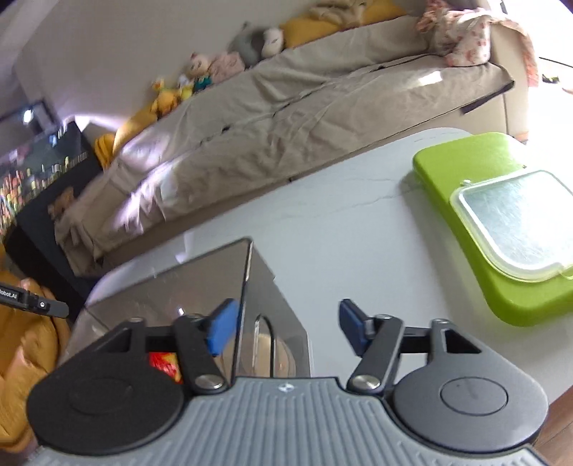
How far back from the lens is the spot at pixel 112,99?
1.45m
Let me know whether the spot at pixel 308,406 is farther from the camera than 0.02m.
yes
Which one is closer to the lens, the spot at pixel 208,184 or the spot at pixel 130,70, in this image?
the spot at pixel 208,184
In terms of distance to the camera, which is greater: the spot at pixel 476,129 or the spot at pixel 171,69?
the spot at pixel 171,69
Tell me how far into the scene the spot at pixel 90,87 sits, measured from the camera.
1.35m
